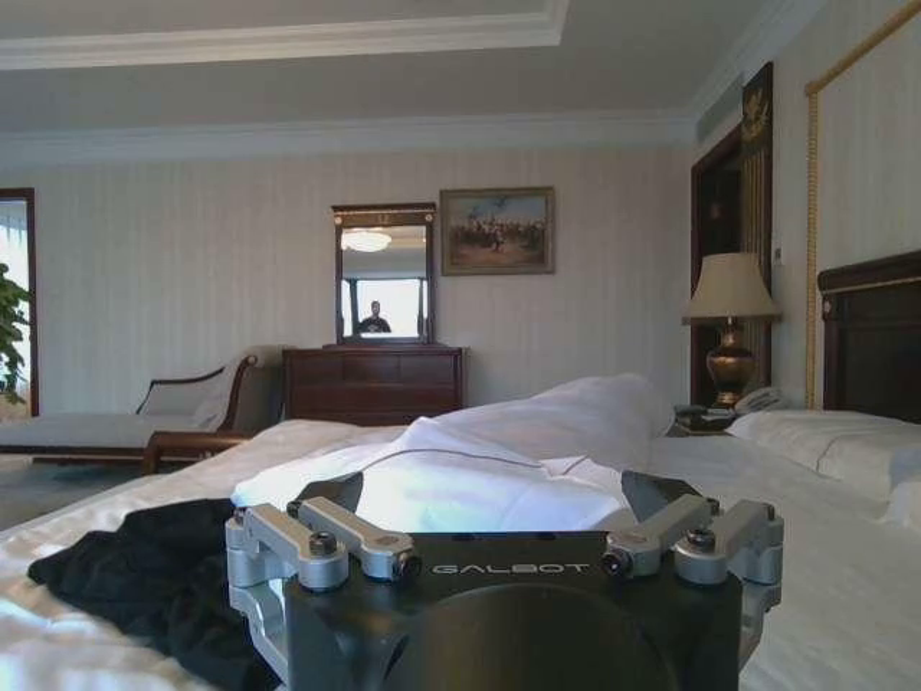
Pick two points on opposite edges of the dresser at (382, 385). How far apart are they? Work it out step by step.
True span ≈ 114.5 cm
Edges: (285, 385), (462, 385)
Apparent span = 462 - 285 = 177 px
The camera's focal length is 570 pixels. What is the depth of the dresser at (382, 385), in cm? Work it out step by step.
Distance = focal length * true span / apparent span = 570 * 114.5 / 177 = 368.7 cm
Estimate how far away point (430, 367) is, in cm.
357.4
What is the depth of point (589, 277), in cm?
394.4
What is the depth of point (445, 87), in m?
3.461
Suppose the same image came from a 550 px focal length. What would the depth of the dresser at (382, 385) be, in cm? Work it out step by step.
Distance = focal length * true span / apparent span = 550 * 114.5 / 177 = 355.8 cm
